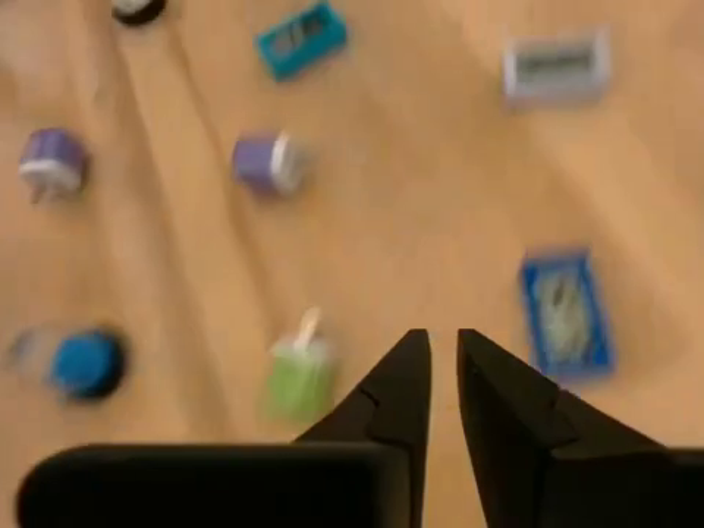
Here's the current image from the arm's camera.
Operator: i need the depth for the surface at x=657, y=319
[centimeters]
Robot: 23.1cm
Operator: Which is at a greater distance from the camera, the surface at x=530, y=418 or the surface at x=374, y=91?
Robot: the surface at x=374, y=91
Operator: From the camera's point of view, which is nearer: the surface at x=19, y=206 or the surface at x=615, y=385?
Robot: the surface at x=615, y=385
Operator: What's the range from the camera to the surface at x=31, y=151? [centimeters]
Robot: 33.8cm
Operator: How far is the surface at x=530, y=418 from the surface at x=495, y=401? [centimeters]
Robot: 1.1cm
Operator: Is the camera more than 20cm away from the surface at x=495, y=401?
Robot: no
